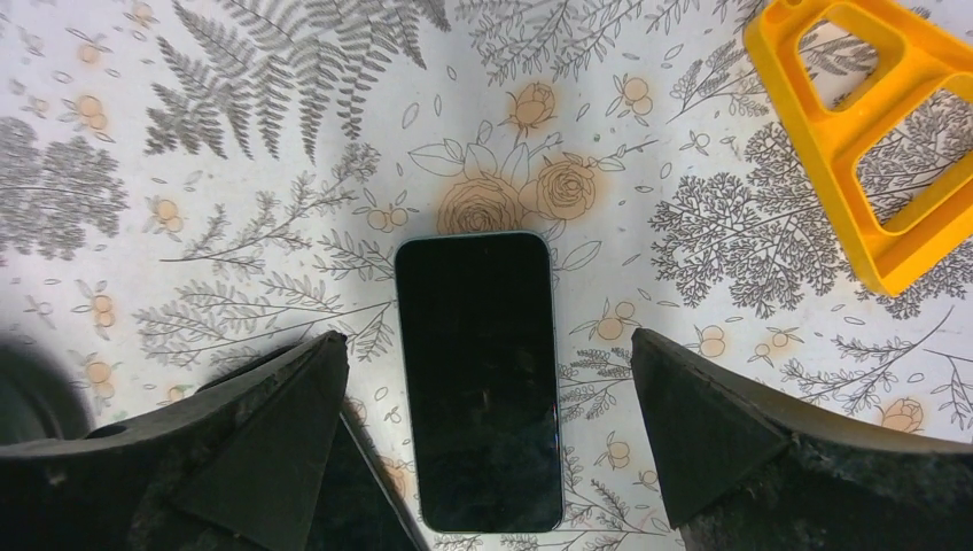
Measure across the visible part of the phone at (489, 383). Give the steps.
Actual size ≈ 7.0 cm
Opposite edges: (407, 388), (556, 380)
Size in the image = √((556 - 407)² + (388 - 380)²) = 149 px
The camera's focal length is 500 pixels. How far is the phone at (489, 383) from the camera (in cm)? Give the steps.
Depth = focal length · actual size / size in the image = 500 · 7.0 / 149 = 23.5 cm
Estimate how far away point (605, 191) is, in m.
0.222
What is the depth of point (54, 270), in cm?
24.8
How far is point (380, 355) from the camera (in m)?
0.241
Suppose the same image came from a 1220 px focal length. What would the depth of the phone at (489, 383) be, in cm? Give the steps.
Depth = focal length · actual size / size in the image = 1220 · 7.0 / 149 = 57.3 cm
